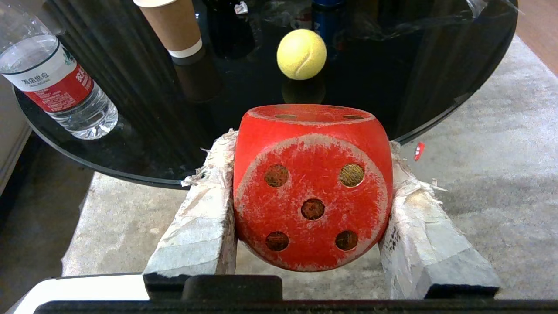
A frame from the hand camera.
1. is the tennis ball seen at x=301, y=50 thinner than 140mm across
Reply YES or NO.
YES
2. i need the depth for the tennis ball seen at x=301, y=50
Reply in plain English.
The tennis ball seen at x=301, y=50 sits about 345mm away.
